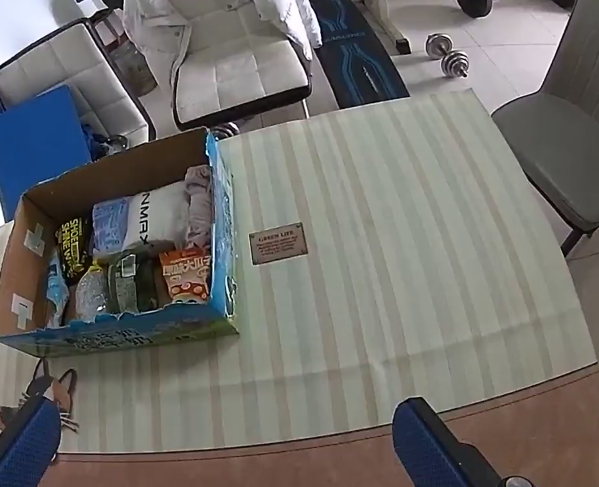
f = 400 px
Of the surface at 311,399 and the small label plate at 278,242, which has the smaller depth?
the surface at 311,399

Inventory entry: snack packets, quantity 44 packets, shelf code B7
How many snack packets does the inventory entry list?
The entry lists 44 packets.

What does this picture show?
It shows a table with a striped cloth and an open box full of packages, with chairs and dumbbells on the tiled floor beyond, and two dark blue gripper tips at the bottom edge.

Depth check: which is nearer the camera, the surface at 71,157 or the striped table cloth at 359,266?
the striped table cloth at 359,266

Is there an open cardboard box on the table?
Yes, there is.

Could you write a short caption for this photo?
An open box of packaged goods rests on a striped tablecloth, with chairs around the table.

